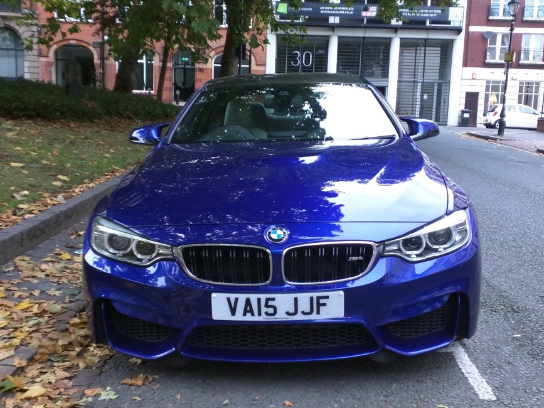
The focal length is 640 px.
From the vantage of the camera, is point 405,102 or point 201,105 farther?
point 405,102

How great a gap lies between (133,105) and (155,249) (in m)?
16.3

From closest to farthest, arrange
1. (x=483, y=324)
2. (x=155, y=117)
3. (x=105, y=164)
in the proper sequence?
1. (x=483, y=324)
2. (x=105, y=164)
3. (x=155, y=117)

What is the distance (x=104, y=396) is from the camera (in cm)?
305

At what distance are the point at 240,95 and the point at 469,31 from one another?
47.5 meters

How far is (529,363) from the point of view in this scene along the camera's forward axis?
3313 mm

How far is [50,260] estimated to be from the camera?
17.5ft

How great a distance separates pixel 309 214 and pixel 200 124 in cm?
195

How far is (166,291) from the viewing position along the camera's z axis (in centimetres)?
291

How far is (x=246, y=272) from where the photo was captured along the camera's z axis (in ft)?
9.42

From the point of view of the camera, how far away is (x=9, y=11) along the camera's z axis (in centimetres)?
4093

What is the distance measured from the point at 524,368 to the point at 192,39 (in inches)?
435

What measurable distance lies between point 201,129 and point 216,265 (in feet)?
6.29

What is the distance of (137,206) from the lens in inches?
127

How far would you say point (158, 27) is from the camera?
14.5 metres

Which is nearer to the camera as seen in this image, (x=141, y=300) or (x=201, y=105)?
(x=141, y=300)

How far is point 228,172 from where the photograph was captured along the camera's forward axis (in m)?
3.57

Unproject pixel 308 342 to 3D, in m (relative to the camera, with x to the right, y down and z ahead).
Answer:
(0.17, 0.64, 2.96)

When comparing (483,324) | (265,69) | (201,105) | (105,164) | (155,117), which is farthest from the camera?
(265,69)

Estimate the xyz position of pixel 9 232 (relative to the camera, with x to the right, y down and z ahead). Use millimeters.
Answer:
(-2145, 234, 5292)

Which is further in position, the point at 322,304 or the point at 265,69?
the point at 265,69

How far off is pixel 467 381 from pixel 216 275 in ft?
4.42

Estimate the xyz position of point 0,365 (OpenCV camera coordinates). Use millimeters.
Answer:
(-1408, 835, 3346)
